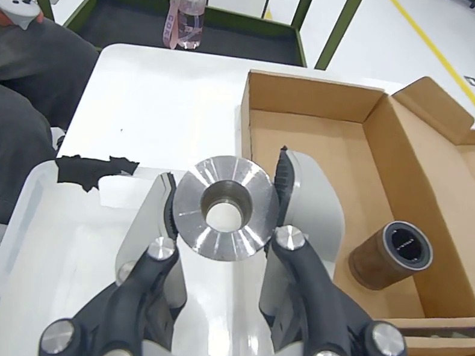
Input: Would the brown cardboard box at pixel (410, 156) have to move rightward in the picture to reach its centre?
A) yes B) no
Output: B) no
Input: A person stands in front of the camera, facing it. Which of their hands, left or right, is nearer to the dark cylindrical bushing?
A) left B) right
Output: A) left
Input: After a horizontal flip of this frame, like a selfie preview, where would the dark cylindrical bushing appear: right or left?
A) left B) right
Output: A) left
Input: Between the brown cardboard box at pixel (410, 156) and the image centre, which has the smaller pixel x-coordinate, the object or the centre?
A) the object B) the centre
Output: B) the centre
